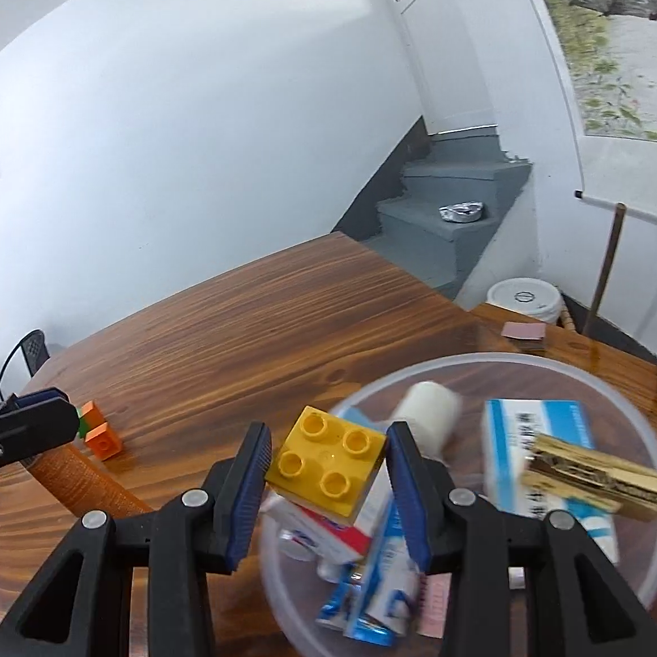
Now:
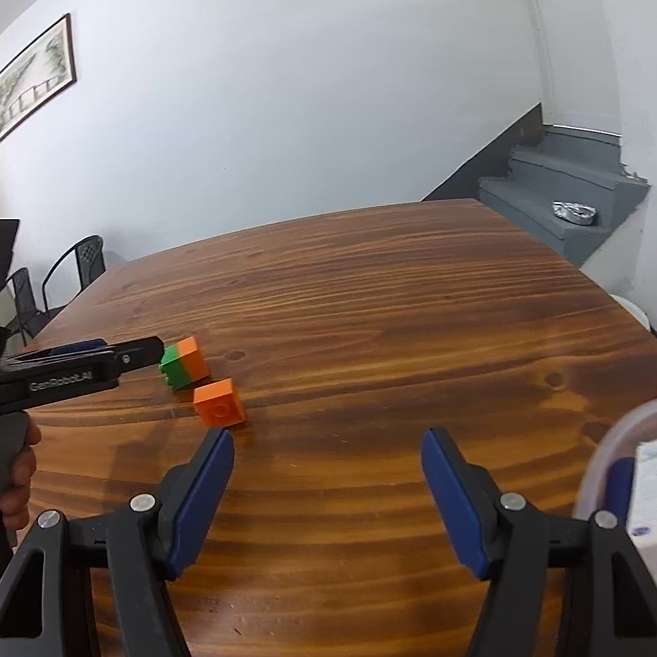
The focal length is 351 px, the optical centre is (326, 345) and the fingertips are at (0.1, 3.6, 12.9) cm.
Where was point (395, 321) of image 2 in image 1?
[233, 358]
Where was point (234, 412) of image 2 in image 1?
[113, 445]
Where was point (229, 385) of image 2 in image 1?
[105, 426]
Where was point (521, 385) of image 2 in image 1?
[305, 386]
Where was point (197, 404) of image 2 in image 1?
[88, 442]
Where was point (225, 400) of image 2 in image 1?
[104, 437]
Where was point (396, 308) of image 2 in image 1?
[237, 347]
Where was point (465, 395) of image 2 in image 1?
[259, 403]
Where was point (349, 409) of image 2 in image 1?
[182, 430]
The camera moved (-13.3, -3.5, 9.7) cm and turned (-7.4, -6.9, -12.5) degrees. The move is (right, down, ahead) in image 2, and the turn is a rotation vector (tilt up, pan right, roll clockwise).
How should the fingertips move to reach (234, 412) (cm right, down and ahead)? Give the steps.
Match in image 1: (113, 445)
Lens distortion: too large to triangulate
Depth ~ 26.0 cm
Right of the camera ~ -7.1 cm
Down from the camera ~ 5.1 cm
From the fingertips = (right, down, depth) - fingertips = (-7.1, 5.1, 26.0) - (0.1, 3.6, 12.9) = (-7.2, 1.5, 13.1) cm
If I closed now, would that point be between the fingertips? no
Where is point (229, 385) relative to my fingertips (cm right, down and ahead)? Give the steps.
Match in image 1: (105, 426)
Lens distortion: too large to triangulate
Depth ~ 25.4 cm
Right of the camera ~ -7.3 cm
Down from the camera ~ 3.0 cm
From the fingertips = (right, down, depth) - fingertips = (-7.3, 3.0, 25.4) - (0.1, 3.6, 12.9) = (-7.4, -0.6, 12.5) cm
If I closed now, would that point be between the fingertips? no
